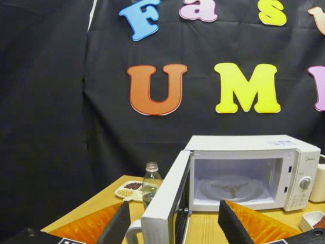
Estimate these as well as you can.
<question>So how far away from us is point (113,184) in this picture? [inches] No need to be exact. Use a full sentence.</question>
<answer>Point (113,184) sits 29 in from the camera.</answer>
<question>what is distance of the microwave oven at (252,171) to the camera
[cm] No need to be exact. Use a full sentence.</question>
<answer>Seen from the camera, the microwave oven at (252,171) lies at a depth of 66 cm.</answer>
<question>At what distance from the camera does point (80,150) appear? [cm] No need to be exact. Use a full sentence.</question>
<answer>Point (80,150) is at a depth of 94 cm.</answer>
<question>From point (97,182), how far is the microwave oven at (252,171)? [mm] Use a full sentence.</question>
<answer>The estimated distance from the microwave oven at (252,171) to point (97,182) is 854 mm.</answer>
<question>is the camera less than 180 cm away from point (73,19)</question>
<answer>yes</answer>
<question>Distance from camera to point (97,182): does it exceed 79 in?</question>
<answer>no</answer>
